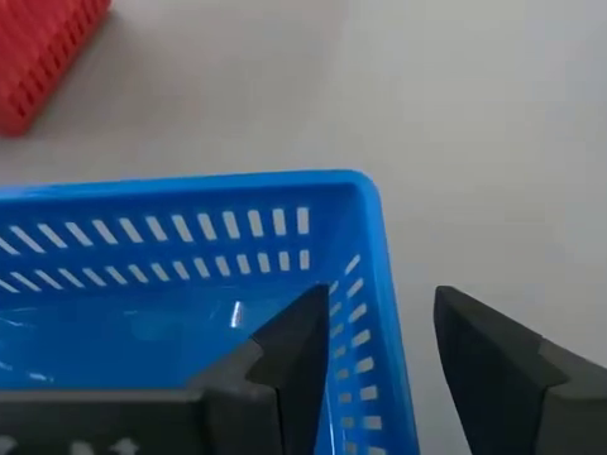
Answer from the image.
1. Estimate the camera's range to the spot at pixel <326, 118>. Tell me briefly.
The depth is 22.4 centimeters.
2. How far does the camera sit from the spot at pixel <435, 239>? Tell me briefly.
19.5 centimeters from the camera.
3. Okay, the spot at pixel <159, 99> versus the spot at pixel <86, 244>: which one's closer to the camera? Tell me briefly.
It looks like the spot at pixel <86, 244> is nearer.
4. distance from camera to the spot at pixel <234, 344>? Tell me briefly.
Its depth is about 17.0 centimeters.
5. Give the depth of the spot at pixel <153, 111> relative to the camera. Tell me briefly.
Around 22.1 centimeters.
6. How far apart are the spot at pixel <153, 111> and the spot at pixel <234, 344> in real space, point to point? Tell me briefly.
I get 12.9 centimeters.
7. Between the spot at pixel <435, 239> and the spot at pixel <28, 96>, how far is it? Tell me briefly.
Just about 20.6 centimeters.
